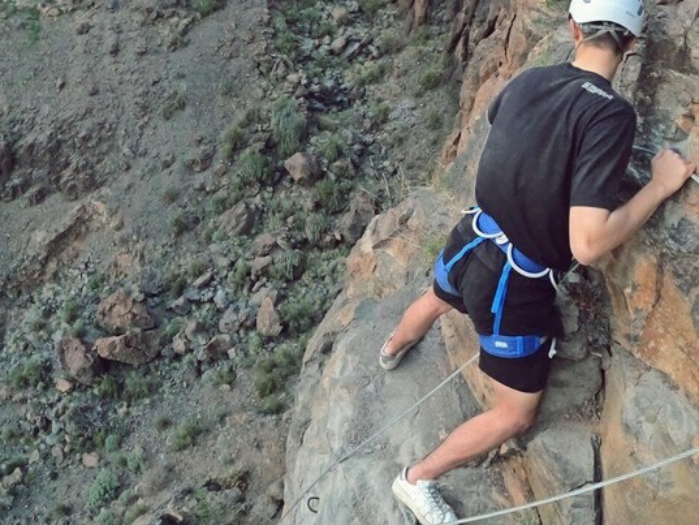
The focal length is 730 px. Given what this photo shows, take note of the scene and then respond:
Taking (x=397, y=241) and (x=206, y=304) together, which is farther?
(x=206, y=304)

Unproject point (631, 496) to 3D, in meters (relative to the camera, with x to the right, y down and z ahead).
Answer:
(1.36, 1.13, 3.63)

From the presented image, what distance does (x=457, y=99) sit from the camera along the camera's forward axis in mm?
15440

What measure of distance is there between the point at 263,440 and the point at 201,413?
1734 mm

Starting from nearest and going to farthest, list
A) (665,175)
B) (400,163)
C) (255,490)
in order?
(665,175) → (255,490) → (400,163)

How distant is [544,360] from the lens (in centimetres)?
392

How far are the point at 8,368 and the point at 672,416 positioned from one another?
43.6 ft

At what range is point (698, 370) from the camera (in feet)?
11.0

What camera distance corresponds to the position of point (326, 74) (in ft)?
56.0

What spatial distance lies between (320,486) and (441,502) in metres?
1.18

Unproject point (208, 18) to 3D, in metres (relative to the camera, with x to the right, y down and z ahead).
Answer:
(-3.55, -6.14, 18.12)

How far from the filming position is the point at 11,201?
16567mm

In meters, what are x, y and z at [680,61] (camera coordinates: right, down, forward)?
(1.57, -0.95, 3.56)

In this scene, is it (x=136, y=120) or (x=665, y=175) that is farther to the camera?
(x=136, y=120)

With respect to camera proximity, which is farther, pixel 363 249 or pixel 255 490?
pixel 255 490

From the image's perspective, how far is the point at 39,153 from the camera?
16.5 metres

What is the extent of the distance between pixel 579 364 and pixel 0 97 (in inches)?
677

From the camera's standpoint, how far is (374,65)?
16.8m

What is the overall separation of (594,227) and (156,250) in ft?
41.0

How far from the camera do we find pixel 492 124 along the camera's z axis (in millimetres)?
3682

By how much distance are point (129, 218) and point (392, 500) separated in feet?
39.4

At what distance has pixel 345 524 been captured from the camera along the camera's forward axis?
15.4 feet

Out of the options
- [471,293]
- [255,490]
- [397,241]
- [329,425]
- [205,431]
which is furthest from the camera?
[205,431]
